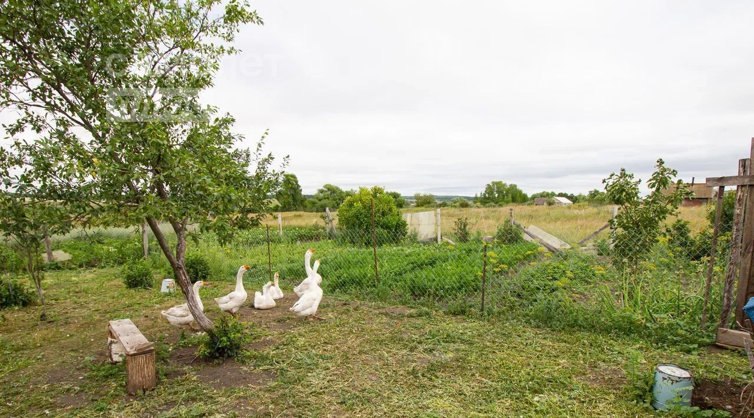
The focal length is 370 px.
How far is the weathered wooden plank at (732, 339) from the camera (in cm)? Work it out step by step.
Opposite edges: (716, 336), (753, 340)
Physical span ~ 40.1 cm
Span in the image = sqrt((753 - 716)**2 + (340 - 336)**2) = 37 px
Depth = focal length * physical span / span in the image = 370 * 40.1 / 37 = 401.0 cm
